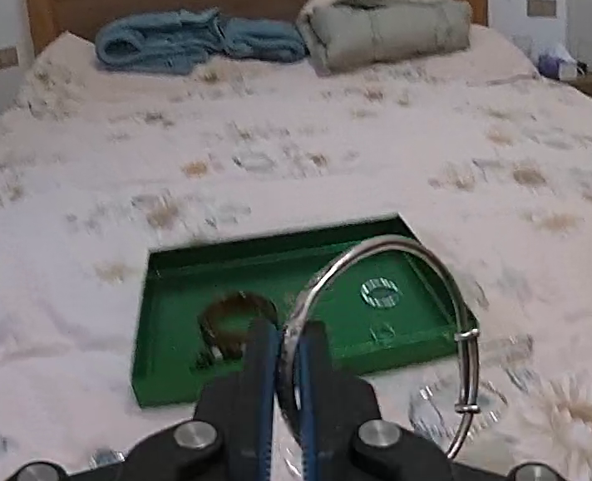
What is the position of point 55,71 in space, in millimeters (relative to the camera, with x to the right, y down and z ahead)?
(-781, -535, 1463)

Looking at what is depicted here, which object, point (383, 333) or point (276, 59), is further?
point (276, 59)

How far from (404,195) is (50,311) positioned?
500 millimetres

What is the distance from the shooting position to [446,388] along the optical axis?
401mm

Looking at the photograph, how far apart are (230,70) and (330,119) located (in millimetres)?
570

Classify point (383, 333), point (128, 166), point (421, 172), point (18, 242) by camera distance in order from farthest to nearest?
point (128, 166) > point (421, 172) > point (18, 242) > point (383, 333)

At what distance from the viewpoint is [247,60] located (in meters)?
1.55

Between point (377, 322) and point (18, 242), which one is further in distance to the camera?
point (18, 242)

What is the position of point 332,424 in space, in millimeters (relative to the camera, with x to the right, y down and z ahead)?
(6, 32, 85)

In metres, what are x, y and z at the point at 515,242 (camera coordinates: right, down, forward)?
(0.265, 0.006, 0.582)

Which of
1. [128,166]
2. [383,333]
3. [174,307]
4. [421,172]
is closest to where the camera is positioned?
[383,333]

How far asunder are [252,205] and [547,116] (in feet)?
2.42

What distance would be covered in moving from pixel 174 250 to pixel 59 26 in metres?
1.61

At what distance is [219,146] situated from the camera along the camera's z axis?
979 millimetres

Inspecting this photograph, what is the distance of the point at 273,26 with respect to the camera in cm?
157.5

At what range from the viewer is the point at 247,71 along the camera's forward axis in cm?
151.6

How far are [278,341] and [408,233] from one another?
48.3 centimetres

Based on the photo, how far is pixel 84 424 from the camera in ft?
1.28

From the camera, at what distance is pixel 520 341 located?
0.44 meters

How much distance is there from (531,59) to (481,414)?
2.02 meters

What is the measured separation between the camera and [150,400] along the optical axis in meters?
0.40

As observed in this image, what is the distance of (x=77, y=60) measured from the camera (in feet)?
4.94

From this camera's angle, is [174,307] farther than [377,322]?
Yes
